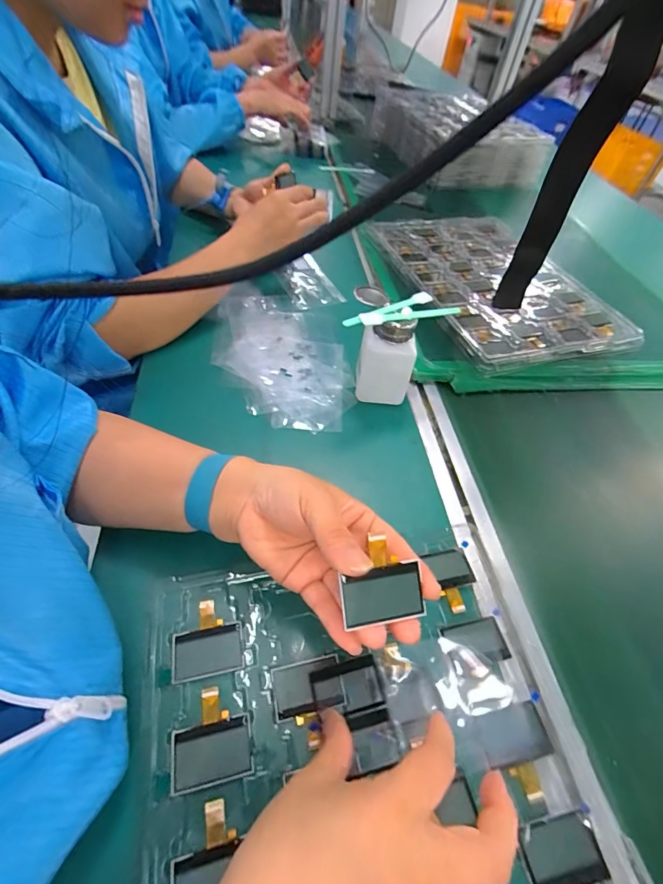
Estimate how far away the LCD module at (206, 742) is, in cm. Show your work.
Edges: (208, 688), (208, 786)
Physical size ≈ 6.0 cm
Apparent size = 786 - 688 = 98 px
Focal length ≈ 390 px
Depth = focal length · physical size / apparent size = 390 · 6.0 / 98 = 23.9 cm
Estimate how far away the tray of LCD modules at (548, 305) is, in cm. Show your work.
Edges: (369, 227), (643, 340)
Physical size ≈ 44.7 cm
Apparent size = √((643 - 369)² + (340 - 227)²) = 296 px
Depth = focal length · physical size / apparent size = 390 · 44.7 / 296 = 58.9 cm
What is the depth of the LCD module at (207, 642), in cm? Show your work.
Edges: (208, 599), (208, 677)
Physical size ≈ 5.4 cm
Apparent size = 677 - 599 = 78 px
Depth = focal length · physical size / apparent size = 390 · 5.4 / 78 = 27.0 cm
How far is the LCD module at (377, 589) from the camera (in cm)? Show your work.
Edges: (382, 535), (382, 625)
Physical size ≈ 4.9 cm
Apparent size = 625 - 535 = 90 px
Depth = focal length · physical size / apparent size = 390 · 4.9 / 90 = 21.2 cm
